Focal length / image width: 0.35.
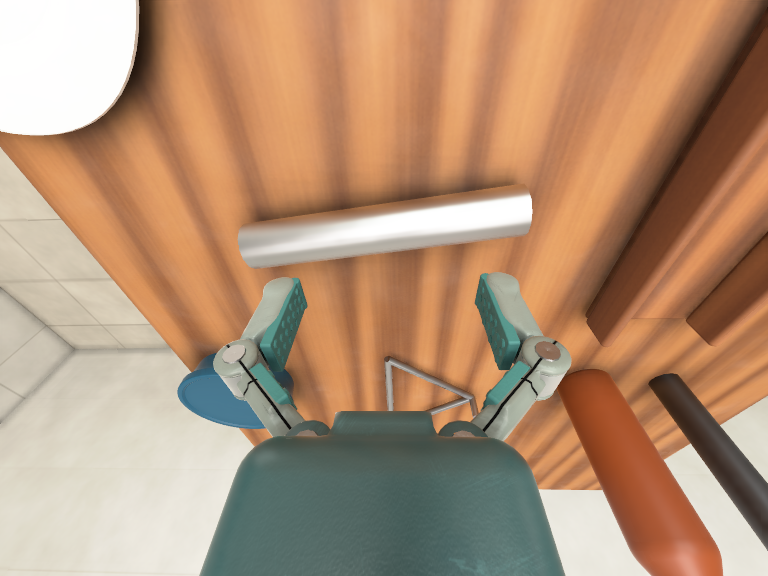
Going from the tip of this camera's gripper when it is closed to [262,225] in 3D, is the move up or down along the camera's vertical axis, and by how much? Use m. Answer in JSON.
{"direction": "up", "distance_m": 0.041}

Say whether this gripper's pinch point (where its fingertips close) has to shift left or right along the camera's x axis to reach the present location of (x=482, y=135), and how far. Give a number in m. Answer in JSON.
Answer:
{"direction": "right", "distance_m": 0.055}

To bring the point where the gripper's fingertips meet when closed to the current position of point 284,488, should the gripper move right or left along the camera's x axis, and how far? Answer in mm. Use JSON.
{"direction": "left", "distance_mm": 19}

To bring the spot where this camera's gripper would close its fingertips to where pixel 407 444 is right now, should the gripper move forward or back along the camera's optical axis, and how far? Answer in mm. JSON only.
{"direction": "back", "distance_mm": 64}

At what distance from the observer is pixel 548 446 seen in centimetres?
46.0

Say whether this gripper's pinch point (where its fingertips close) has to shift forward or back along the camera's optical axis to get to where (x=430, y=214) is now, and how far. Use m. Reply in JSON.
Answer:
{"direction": "forward", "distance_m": 0.053}

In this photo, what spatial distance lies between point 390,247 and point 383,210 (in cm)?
2.3

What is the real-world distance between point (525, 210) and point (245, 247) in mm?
172

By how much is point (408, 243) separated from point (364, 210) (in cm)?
3.4

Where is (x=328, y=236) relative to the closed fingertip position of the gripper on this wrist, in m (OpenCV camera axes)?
(-0.037, -0.032, 0.062)

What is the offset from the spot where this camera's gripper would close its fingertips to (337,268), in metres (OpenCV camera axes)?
(-0.040, -0.016, 0.116)

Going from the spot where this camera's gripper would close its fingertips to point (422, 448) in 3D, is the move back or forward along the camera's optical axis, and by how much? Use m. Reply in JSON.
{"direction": "back", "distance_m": 0.065}

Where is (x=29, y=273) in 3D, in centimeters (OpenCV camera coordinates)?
(-157.6, -6.4, 130.6)

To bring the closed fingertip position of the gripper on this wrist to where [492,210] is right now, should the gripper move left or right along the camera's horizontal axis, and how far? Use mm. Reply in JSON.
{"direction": "right", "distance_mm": 60}

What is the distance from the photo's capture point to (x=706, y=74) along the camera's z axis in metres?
0.15

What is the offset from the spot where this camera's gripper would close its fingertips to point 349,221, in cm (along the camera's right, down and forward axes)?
(-2.3, -4.1, 6.0)

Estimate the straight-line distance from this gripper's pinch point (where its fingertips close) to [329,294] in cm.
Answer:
14.4

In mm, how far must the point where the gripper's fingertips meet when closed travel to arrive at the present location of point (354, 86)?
114

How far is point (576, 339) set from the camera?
288 mm

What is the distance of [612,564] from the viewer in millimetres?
922
